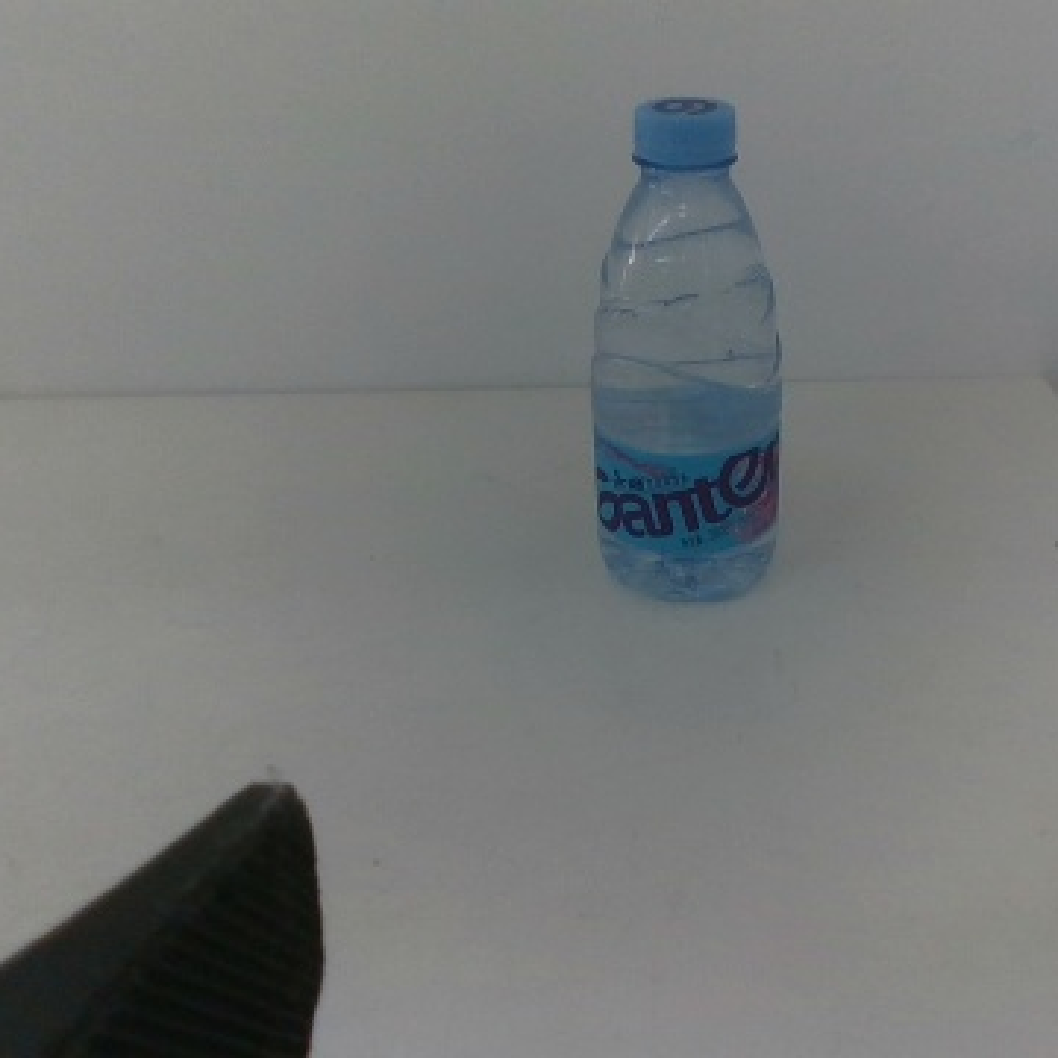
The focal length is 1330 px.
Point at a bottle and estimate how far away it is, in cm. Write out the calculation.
Position in the image: (689, 351)
Edge pixels: (686, 98), (686, 598)
Size in the image = 598 - 98 = 500 px
Actual size ≈ 16.3 cm
Depth = focal length * actual size / size in the image = 1330 * 16.3 / 500 = 43.4 cm
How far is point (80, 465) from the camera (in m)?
0.56
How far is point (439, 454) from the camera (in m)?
0.57
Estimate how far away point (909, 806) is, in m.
0.37
